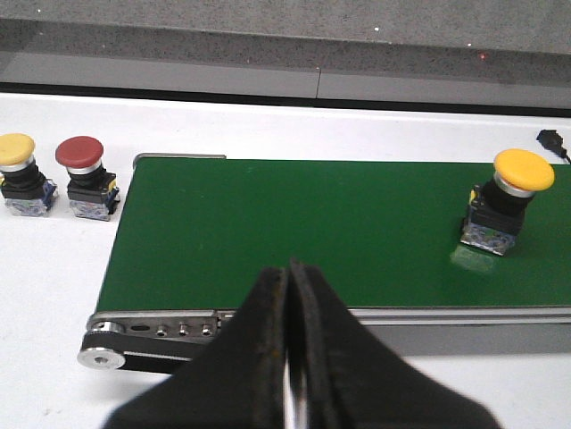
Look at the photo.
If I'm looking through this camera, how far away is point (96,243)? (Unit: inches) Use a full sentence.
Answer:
Point (96,243) lies at roughly 15.9 inches from the camera.
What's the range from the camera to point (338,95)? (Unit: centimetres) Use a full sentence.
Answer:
From the viewpoint of this photo, point (338,95) is 57.5 centimetres away.
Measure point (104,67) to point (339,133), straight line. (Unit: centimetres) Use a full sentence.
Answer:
Point (104,67) and point (339,133) sit about 29.8 centimetres from each other.
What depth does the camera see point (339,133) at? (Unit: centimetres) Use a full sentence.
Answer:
Point (339,133) appears at a camera distance of 54.3 centimetres.
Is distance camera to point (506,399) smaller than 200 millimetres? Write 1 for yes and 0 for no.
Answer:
0
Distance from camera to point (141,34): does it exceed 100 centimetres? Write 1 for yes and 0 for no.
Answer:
0
